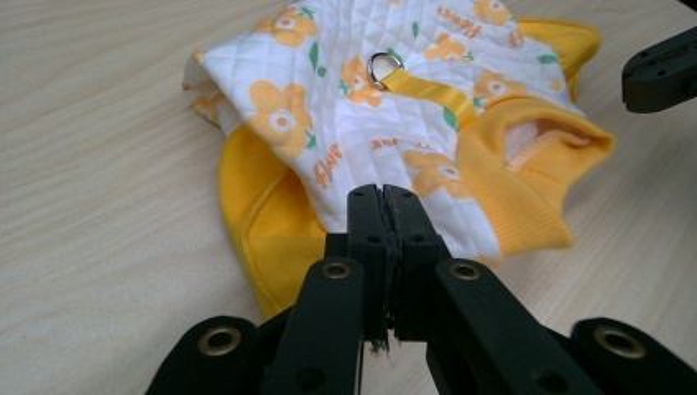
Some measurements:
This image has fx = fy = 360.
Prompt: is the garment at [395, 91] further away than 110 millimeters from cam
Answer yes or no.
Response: Yes

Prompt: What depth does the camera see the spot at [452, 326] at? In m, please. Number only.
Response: 0.063

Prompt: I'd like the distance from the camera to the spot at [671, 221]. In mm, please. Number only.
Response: 209

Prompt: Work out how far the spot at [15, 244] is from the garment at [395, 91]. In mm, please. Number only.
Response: 172

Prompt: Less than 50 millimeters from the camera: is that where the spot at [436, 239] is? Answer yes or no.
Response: No

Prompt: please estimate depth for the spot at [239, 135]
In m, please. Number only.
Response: 0.136

